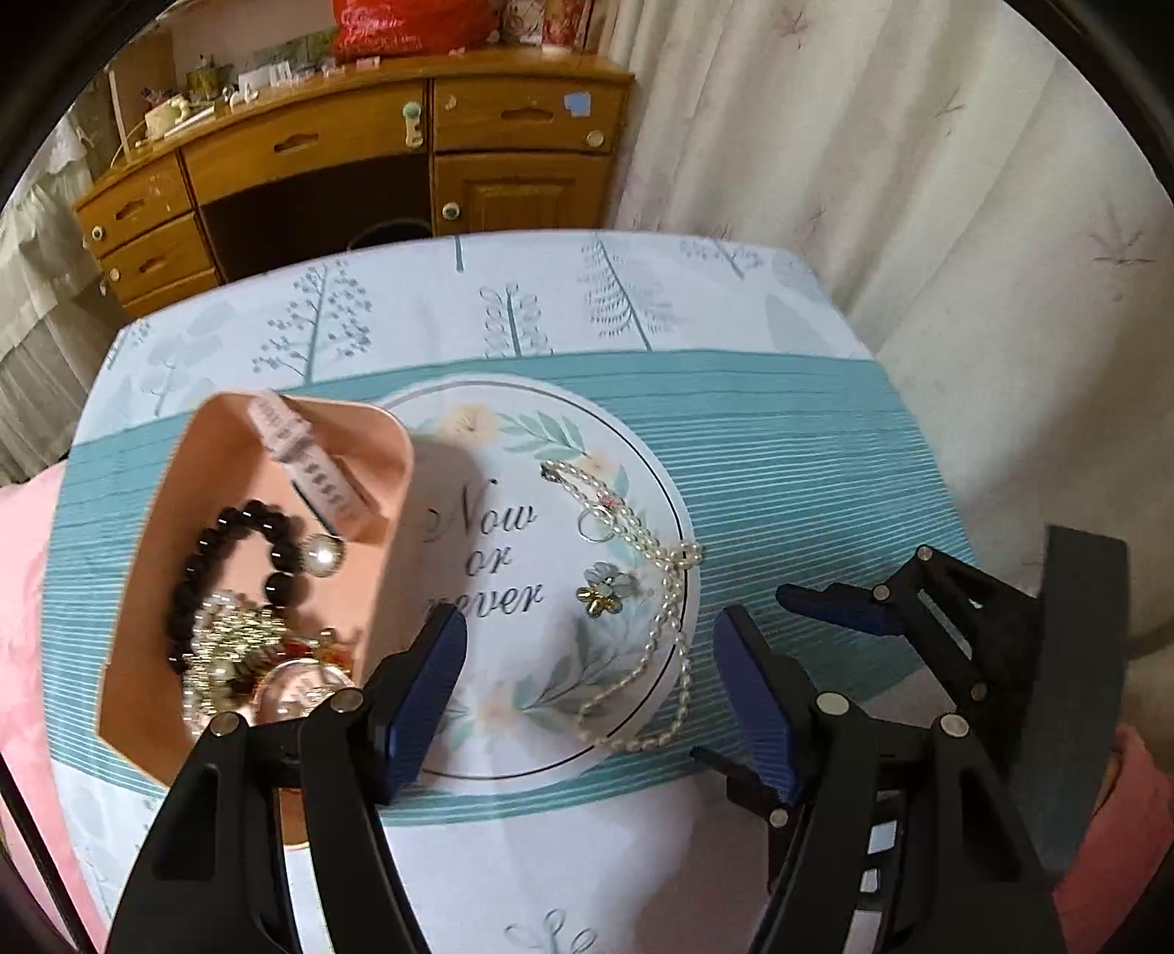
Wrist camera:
- Cropping steadily from the left border, which object starts losing pixels first: the large pearl seen at (x=323, y=556) or the blue flower clip seen at (x=606, y=588)?
A) the large pearl
B) the blue flower clip
- A
- Does nudging the large pearl seen at (x=323, y=556) toward the left edge of the picture mean closing in on the blue flower clip seen at (x=606, y=588) sideways?
A) yes
B) no
- B
